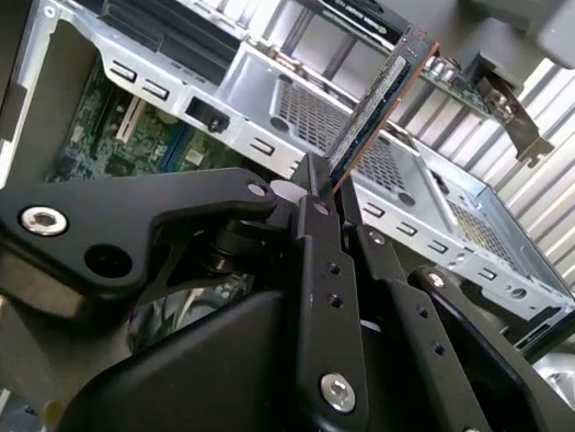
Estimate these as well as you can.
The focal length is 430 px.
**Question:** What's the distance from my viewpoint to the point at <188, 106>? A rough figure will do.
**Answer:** 20 centimeters

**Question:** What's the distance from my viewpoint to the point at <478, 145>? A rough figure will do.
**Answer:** 38 centimeters

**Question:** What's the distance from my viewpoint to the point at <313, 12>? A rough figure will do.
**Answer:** 32 centimeters

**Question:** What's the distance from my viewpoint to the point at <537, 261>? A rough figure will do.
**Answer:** 30 centimeters

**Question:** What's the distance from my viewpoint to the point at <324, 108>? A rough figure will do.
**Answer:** 28 centimeters

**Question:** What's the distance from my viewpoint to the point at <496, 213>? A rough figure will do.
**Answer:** 36 centimeters

